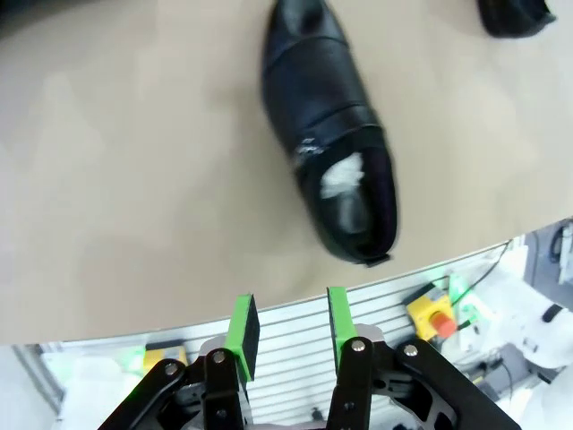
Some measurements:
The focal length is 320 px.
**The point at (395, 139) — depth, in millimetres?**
342 mm

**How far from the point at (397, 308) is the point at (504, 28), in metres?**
0.512 m

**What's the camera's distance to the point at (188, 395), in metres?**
0.096 m

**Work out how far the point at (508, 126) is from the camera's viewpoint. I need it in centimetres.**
36.6 cm

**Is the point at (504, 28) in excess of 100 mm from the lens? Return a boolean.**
true

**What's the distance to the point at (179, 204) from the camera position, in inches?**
12.5 in

